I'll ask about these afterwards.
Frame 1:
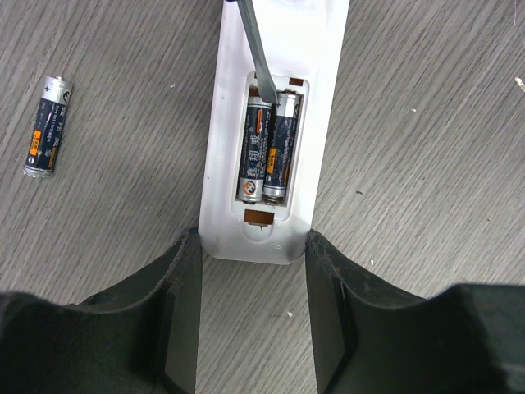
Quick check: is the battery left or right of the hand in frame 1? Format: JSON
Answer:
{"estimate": "left"}
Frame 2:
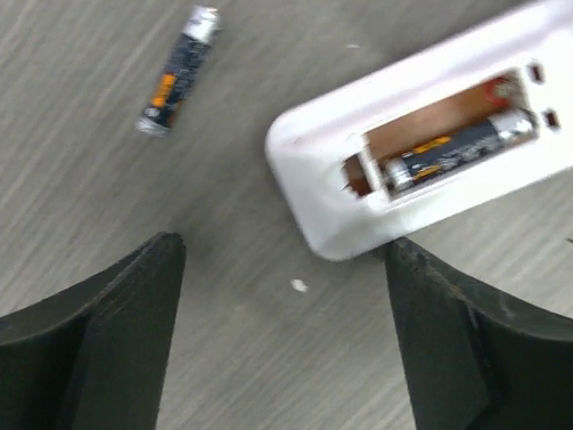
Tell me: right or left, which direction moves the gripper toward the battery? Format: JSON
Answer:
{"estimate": "left"}
